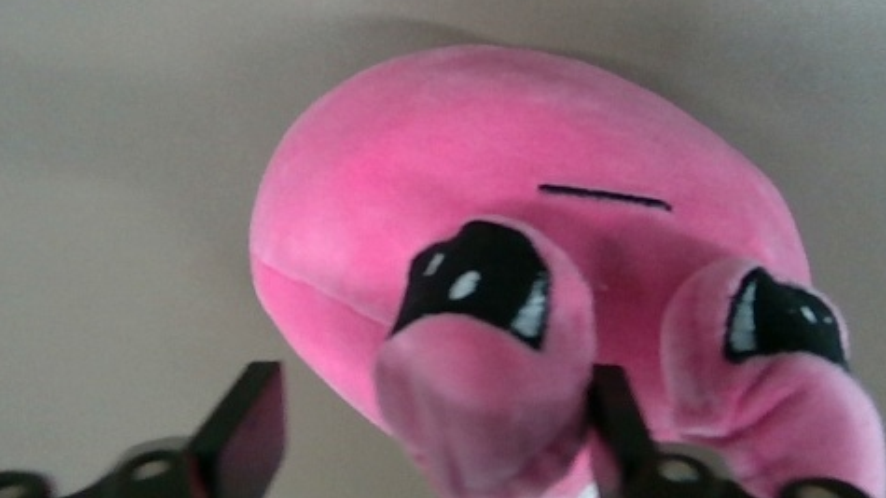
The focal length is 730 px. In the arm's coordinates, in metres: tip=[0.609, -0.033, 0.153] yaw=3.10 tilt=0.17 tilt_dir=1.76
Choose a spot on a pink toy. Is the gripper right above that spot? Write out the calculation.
Pink toy: at (487, 222)
Where the gripper would land: (434, 421)
Offset right in the image: about 0.014 m
Offset up in the image: about 0.044 m
Image right, in the arm's axes = (cos(yaw), sin(yaw)) = (cos(3.10), sin(3.10)) = (-0.999, 0.042)
Image up, in the arm's axes = (-sin(yaw), cos(yaw)) = (-0.042, -0.999)
Move = offset right * image right + offset up * image up = 0.014 * (-0.999, 0.042) + 0.044 * (-0.042, -0.999) = (-0.016, -0.043) m
Target = tip + move = (0.609, -0.033) + (-0.016, -0.043) = (0.593, -0.076) m
Distance to move = sqrt((-0.016)^2 + (-0.043)^2) = 0.046 m
Lined up (within 0.02 m)? 0.046 >= 0.02, so no
